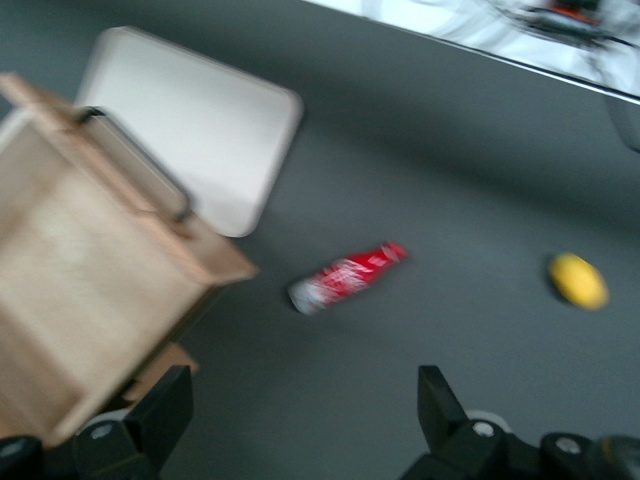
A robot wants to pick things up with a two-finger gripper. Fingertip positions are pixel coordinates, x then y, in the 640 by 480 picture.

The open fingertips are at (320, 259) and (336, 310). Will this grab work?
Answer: Yes

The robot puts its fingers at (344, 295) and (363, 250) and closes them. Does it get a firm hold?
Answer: No

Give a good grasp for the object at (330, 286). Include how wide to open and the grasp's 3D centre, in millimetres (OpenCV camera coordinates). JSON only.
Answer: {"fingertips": [[339, 254], [359, 296]], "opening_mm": 76, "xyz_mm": [40, 56, 629]}

